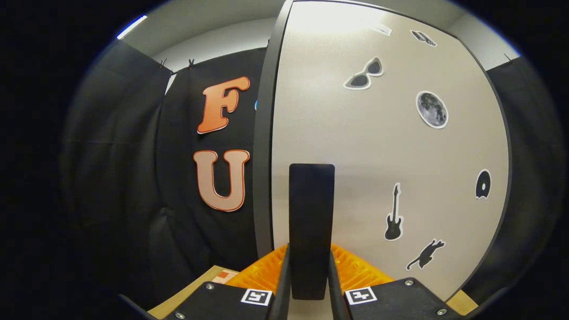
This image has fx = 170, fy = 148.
what depth is the shoe cabinet door at (390, 150) at
Answer in a sentence. -> From the viewpoint of this photo, the shoe cabinet door at (390, 150) is 15.1 cm away.
the depth at the guitar at (393, 214)? Answer in a sentence. -> Looking through the camera, the guitar at (393, 214) is about 14.3 cm away.
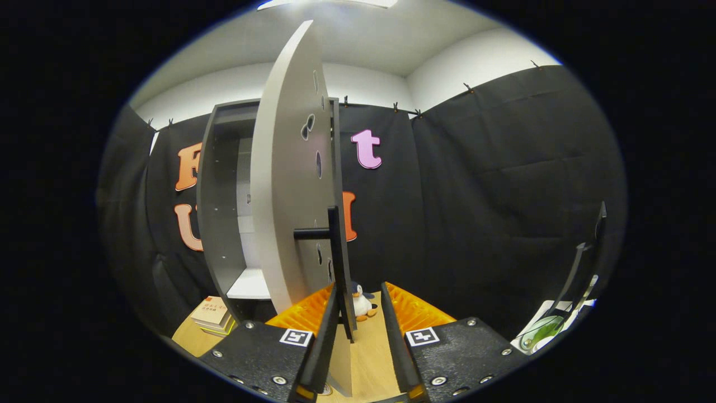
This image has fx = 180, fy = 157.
what depth is the spot at (488, 305) at
Answer in a sentence. -> From the viewpoint of this photo, the spot at (488, 305) is 65.5 cm away.
the depth at the spot at (476, 180)? Answer in a sentence. -> Looking through the camera, the spot at (476, 180) is about 79.0 cm away.
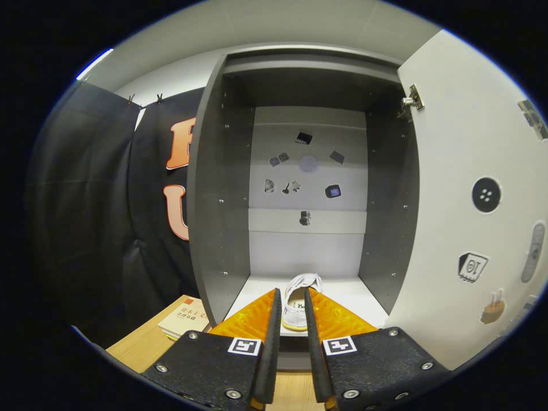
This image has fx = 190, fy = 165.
what depth is the book at (185, 317) at
Answer in a sentence. -> From the viewpoint of this photo, the book at (185, 317) is 48.7 cm away.
the depth at the shoe cabinet at (220, 188)? Answer in a sentence. -> Looking through the camera, the shoe cabinet at (220, 188) is about 33.2 cm away.
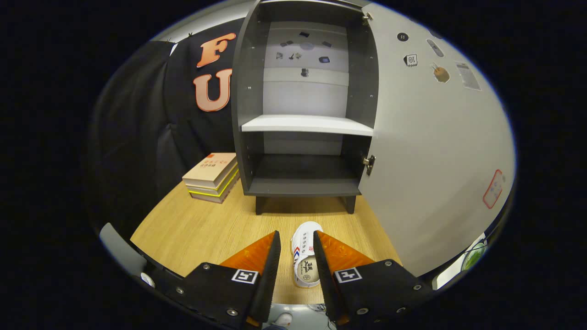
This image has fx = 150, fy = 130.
what depth is the table at (193, 228) at
Answer in a sentence. -> From the viewpoint of this photo, the table at (193, 228) is 36.9 cm away.
the depth at the spot at (387, 170)? Answer in a sentence. -> Looking through the camera, the spot at (387, 170) is about 28.1 cm away.
